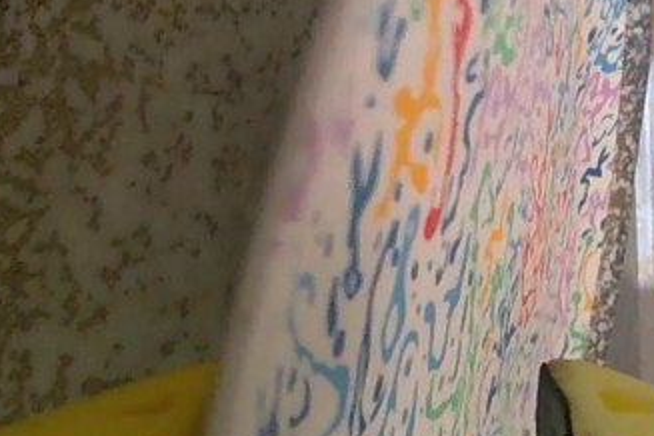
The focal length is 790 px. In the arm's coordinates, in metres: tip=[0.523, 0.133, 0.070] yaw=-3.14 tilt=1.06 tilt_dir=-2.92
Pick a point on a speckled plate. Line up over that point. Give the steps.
Speckled plate: pixel (9, 233)
Spot straight below the gripper: (142, 316)
Error right in the picture ≈ -0.020 m
Error up in the picture ≈ 0.021 m
Picture right, in the arm's axes = (cos(yaw), sin(yaw)) = (cos(-3.14), sin(-3.14)) = (-1.000, -0.002)
Picture up, in the arm's axes = (-sin(yaw), cos(yaw)) = (0.002, -1.000)
Move = error right * picture right + error up * picture up = -0.020 * (-1.000, -0.002) + 0.021 * (0.002, -1.000) = (0.020, -0.021) m
Goal = tip + move = (0.523, 0.133) + (0.020, -0.021) = (0.543, 0.112) m
Distance to move = sqrt(0.020^2 + (-0.021)^2) = 0.029 m
Lined up already (within 0.02 m)? 0.029 >= 0.02, so no
